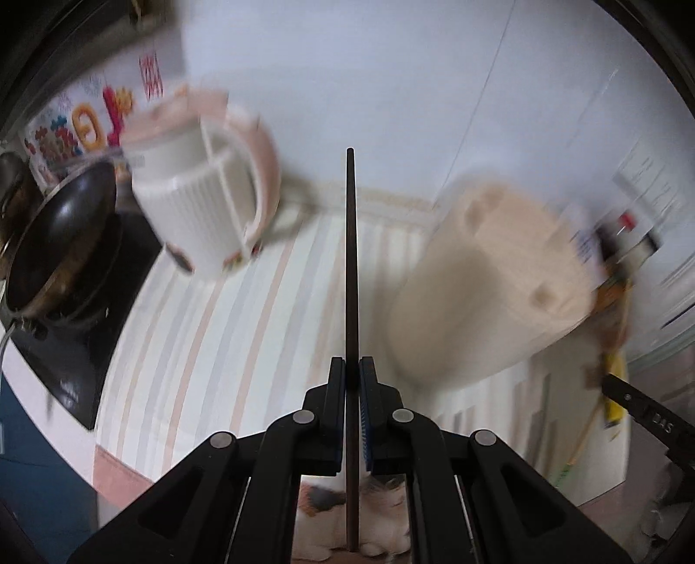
> In this picture, how far from the camera is the spot at pixel (360, 113) (cm)?
29.1 cm
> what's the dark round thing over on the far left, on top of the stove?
a frying pan
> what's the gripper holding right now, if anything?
a thin dark stick
> From this vantage point, how far off is the spot seen at (487, 286) (cm)?
16.9 cm
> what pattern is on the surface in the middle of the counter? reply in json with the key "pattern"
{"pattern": "stripes"}
> I'm wondering how far the striped countertop seen at (209, 347) is from the spot seen at (487, 286). Give it in cm.
32.6 cm
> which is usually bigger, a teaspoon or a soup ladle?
a soup ladle
> Range to the striped countertop seen at (209, 347) (cm)?
31.3 cm
